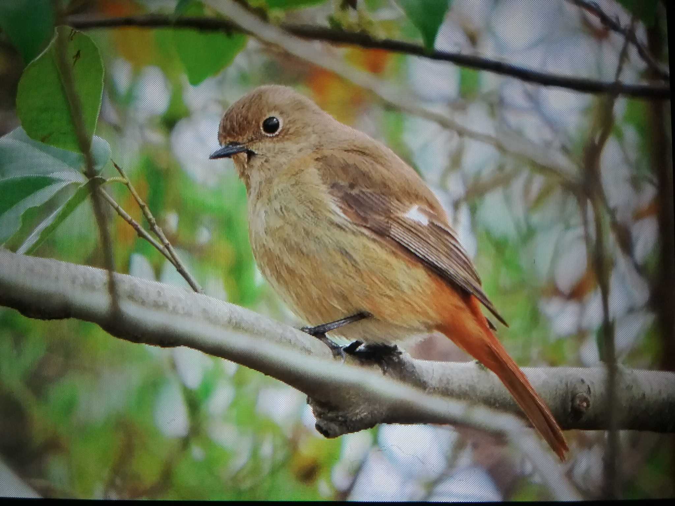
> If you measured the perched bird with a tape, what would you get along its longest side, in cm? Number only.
13.6
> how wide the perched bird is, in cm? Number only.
5.1
